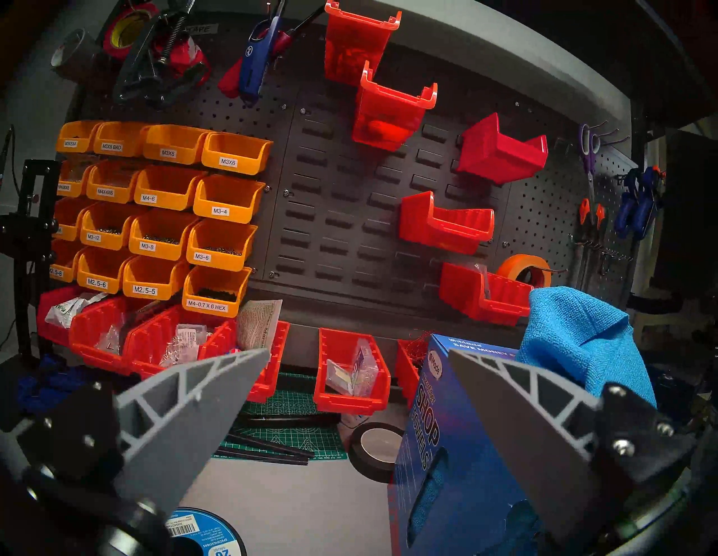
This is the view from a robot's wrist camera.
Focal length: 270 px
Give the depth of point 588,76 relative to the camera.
0.650 metres
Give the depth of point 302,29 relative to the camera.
0.372 metres
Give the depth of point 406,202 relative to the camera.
0.481 metres
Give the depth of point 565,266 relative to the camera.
0.596 metres
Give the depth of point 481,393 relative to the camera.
0.088 metres
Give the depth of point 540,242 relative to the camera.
0.576 metres
